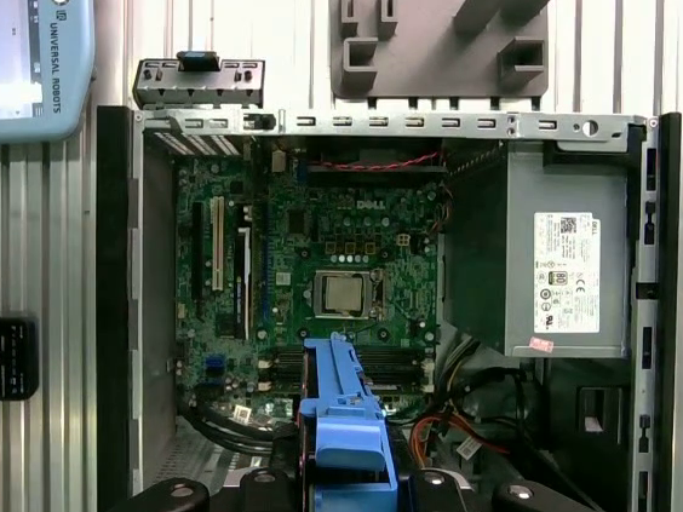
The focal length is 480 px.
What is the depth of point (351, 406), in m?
0.149
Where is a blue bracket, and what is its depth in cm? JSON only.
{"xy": [353, 442], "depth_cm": 12.2}
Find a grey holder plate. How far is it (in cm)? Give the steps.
Pixel: (425, 28)
Edge pixels: (331, 28), (546, 28)
Size in the image = 546 - 331 = 215 px
Physical size ≈ 20.7 cm
Depth = focal length × physical size / size in the image = 480 × 20.7 / 215 = 46.2 cm
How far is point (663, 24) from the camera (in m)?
0.460
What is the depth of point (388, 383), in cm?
44.3
